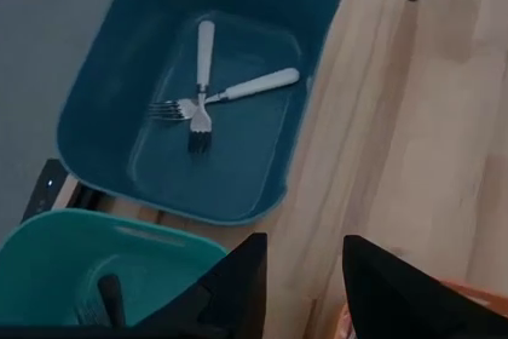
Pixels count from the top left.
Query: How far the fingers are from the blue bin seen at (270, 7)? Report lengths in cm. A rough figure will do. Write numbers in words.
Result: forty centimetres
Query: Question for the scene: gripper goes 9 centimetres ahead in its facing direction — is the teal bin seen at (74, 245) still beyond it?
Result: yes
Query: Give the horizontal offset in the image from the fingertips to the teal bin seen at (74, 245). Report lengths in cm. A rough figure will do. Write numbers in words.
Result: eighteen centimetres to the left
